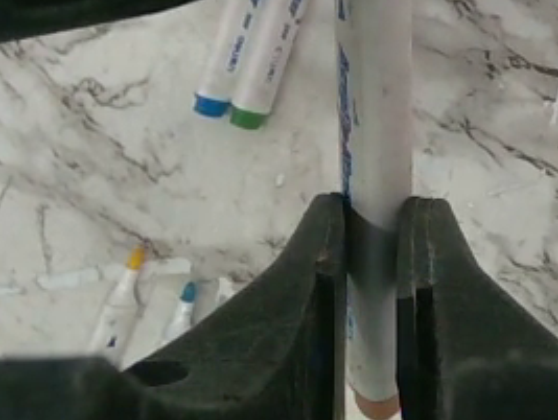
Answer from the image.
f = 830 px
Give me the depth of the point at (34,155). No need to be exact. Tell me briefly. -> 32 centimetres.
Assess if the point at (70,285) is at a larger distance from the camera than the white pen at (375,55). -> Yep.
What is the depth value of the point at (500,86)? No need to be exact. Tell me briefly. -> Roughly 24 centimetres.
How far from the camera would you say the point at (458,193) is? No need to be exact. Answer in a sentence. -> I'd estimate 26 centimetres.
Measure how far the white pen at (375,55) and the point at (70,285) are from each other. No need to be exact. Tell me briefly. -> Just about 22 centimetres.
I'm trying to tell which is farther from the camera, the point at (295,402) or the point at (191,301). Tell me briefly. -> Looks like the point at (191,301).
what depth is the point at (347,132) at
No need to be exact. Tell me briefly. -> Approximately 14 centimetres.
